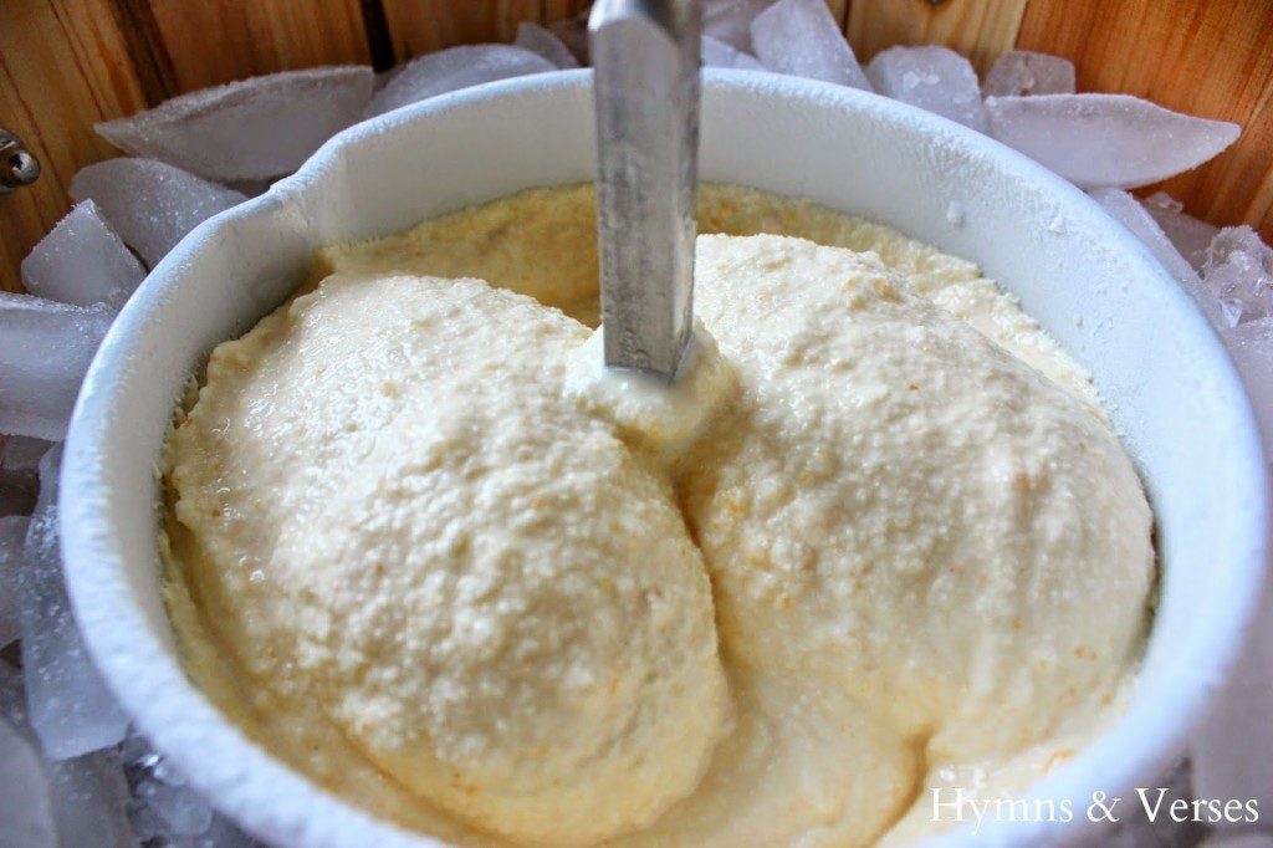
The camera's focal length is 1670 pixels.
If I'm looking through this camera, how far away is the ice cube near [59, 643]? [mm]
284
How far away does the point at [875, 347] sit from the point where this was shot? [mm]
287
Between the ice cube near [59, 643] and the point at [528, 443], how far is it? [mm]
90
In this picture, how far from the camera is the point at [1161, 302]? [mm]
291
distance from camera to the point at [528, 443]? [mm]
266
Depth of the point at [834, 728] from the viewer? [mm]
265
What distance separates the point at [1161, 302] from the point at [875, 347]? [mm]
51
